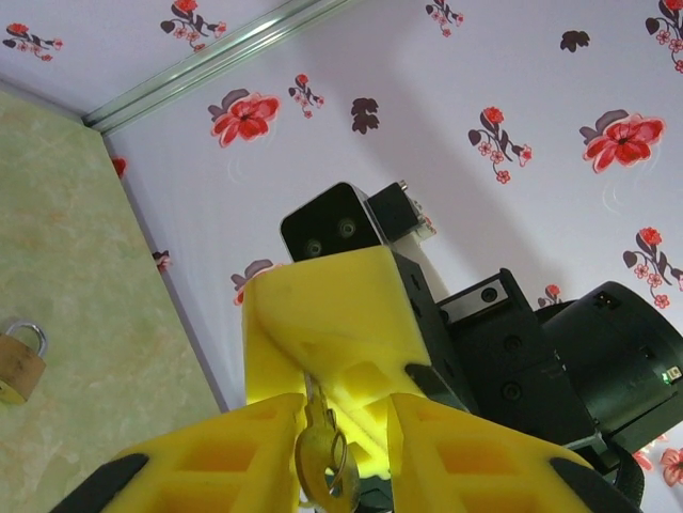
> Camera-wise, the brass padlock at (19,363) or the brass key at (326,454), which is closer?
brass key
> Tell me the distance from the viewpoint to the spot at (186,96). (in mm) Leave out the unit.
684
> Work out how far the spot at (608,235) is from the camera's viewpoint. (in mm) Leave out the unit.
625
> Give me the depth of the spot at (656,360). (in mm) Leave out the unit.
178
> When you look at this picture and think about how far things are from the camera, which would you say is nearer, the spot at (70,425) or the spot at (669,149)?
spot at (70,425)
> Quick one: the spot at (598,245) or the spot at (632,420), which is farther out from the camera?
spot at (598,245)
